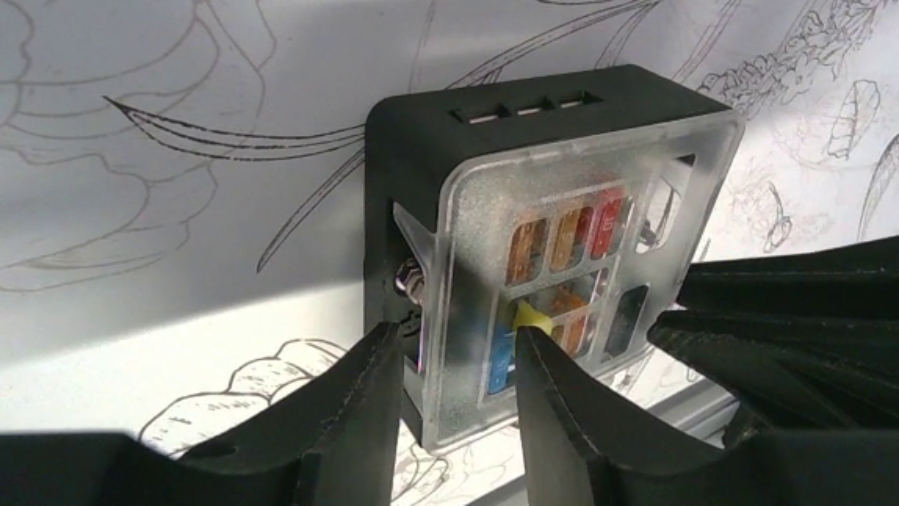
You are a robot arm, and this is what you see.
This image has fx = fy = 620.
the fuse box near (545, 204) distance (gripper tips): 4.3 centimeters
